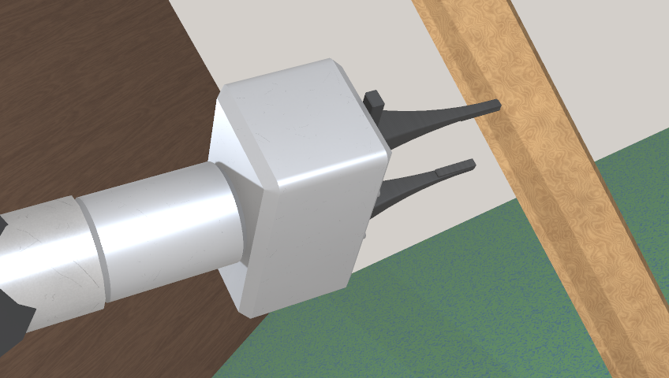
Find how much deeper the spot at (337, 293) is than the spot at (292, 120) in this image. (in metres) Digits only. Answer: 4.34
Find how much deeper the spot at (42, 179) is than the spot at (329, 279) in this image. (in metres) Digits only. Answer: 3.72
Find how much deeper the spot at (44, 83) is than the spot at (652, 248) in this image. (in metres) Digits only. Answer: 0.95
